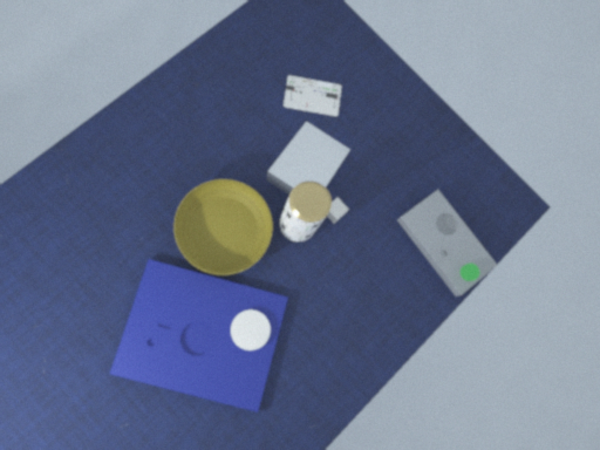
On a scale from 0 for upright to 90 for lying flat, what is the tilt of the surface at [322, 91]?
90°.
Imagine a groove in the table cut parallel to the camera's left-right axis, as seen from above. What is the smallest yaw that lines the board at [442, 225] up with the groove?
53°.
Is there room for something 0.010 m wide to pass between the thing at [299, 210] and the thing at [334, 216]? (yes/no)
Yes.
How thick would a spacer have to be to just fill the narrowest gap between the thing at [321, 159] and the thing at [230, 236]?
0.033 m.
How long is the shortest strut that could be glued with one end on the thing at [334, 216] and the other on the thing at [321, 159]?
0.017 m.
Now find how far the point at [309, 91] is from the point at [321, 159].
0.119 m.
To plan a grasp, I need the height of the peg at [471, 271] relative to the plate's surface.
0.010 m.
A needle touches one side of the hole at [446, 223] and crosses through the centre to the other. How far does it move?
0.034 m.
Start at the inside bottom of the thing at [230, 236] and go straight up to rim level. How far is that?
0.029 m.
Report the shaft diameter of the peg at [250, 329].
0.053 m.
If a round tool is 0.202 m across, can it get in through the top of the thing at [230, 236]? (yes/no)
No.
